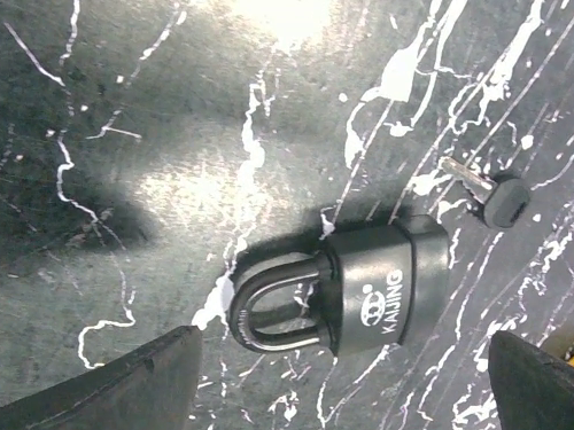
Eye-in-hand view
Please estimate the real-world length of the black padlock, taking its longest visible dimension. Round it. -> Looks like 9 centimeters.
